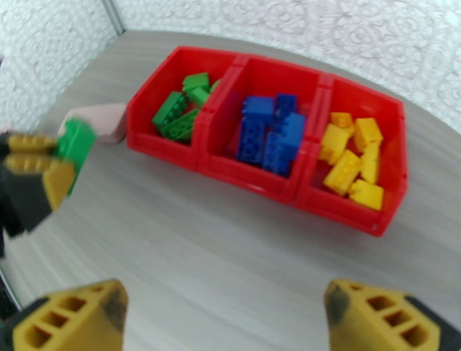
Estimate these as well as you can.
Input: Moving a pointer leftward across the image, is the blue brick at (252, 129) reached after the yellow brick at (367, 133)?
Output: Yes
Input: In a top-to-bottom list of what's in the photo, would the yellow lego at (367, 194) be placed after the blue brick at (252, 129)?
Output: Yes
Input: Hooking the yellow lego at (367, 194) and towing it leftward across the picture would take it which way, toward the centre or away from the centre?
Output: Toward the centre
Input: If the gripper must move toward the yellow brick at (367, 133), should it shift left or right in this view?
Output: Right
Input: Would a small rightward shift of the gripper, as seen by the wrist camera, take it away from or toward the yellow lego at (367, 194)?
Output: Toward
